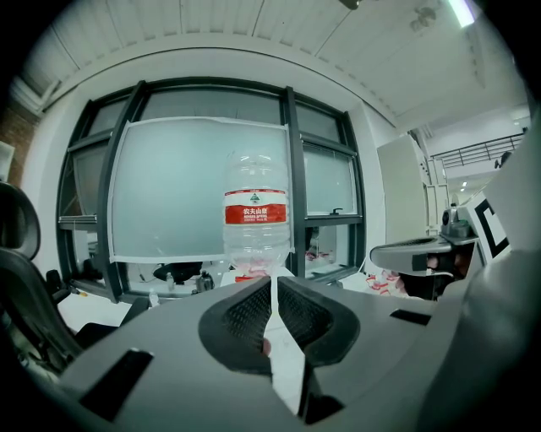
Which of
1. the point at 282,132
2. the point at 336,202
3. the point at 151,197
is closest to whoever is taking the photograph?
the point at 151,197

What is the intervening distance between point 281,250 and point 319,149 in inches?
48.57

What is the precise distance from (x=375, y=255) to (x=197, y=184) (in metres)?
1.04

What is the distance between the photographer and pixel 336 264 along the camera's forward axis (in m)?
1.56

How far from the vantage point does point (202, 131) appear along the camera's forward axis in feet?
2.85

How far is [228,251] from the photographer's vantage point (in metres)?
0.39

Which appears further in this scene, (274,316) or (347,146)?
(347,146)

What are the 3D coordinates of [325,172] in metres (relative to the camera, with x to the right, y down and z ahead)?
(0.579, -0.445, 1.218)

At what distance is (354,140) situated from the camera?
4.208 feet

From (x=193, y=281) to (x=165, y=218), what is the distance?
2.379 ft

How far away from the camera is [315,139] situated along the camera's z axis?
109.8 centimetres

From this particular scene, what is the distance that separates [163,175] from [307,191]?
1.21 meters

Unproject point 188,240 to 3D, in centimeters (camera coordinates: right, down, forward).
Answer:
(-61.1, 18.5, 85.0)

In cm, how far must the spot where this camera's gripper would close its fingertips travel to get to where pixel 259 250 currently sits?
26.5

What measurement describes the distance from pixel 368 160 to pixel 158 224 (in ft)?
6.93

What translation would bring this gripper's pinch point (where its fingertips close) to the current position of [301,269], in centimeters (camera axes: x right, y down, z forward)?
(25.8, 40.6, 90.1)

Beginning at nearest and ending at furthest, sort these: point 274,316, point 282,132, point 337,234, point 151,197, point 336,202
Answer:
point 274,316 < point 151,197 < point 282,132 < point 336,202 < point 337,234

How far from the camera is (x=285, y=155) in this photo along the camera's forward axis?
1091 mm

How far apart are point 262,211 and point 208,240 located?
0.73 metres

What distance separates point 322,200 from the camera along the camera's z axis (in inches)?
46.72

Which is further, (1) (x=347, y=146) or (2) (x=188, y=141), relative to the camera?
(1) (x=347, y=146)

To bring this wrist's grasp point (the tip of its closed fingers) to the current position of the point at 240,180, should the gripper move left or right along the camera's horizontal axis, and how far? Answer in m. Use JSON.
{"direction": "left", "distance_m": 0.094}

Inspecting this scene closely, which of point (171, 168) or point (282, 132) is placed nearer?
point (171, 168)

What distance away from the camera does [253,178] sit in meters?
0.36

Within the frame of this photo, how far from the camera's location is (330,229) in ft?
5.24

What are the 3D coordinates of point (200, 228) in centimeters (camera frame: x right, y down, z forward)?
(-51.4, 9.6, 88.0)

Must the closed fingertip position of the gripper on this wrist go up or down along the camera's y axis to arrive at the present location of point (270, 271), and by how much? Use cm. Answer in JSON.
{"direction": "down", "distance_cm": 13.3}
